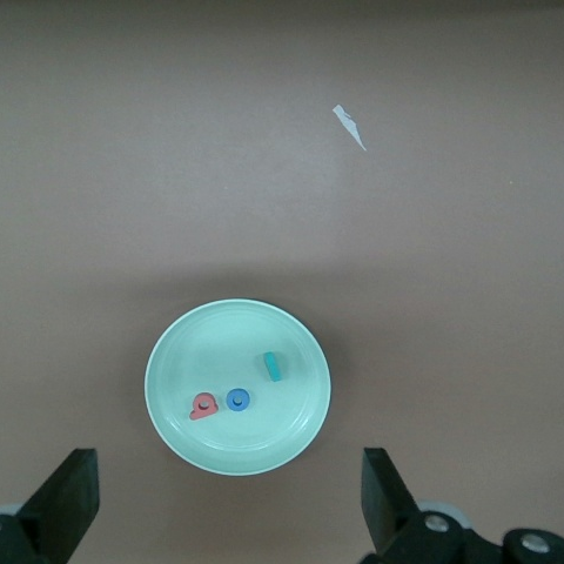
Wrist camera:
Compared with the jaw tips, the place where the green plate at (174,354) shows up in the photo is higher.
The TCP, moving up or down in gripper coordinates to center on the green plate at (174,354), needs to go 1.6 in down.
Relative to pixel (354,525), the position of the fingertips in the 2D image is higher.
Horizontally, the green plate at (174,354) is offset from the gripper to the left.
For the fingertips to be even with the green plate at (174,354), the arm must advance 13.0 in.
